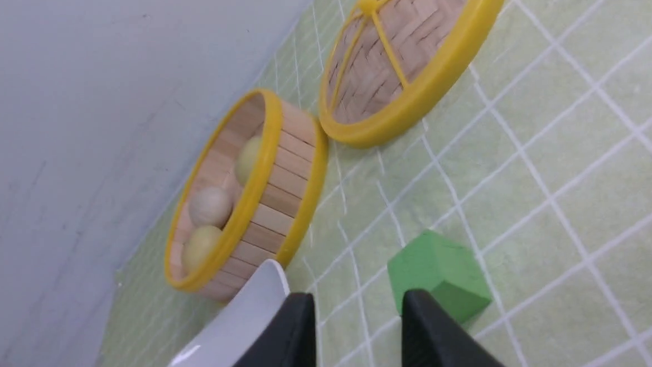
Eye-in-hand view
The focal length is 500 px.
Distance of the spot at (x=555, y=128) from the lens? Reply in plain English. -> The camera is separated from the spot at (x=555, y=128) by 26.5 centimetres.
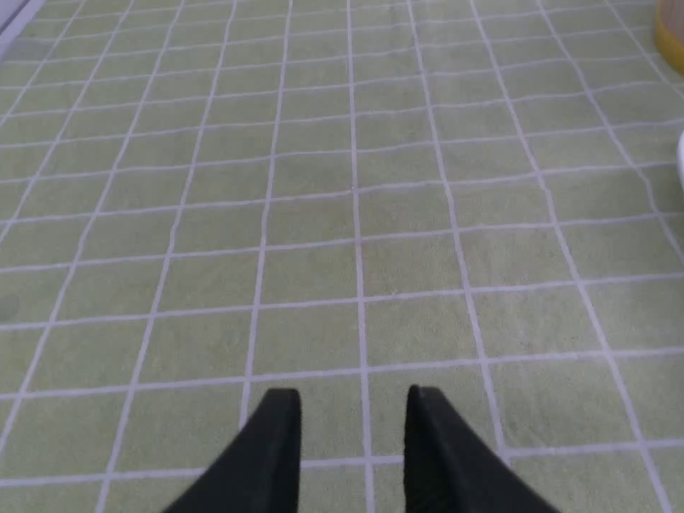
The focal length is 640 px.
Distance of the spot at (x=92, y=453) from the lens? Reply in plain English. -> The camera is separated from the spot at (x=92, y=453) by 24.5 centimetres.
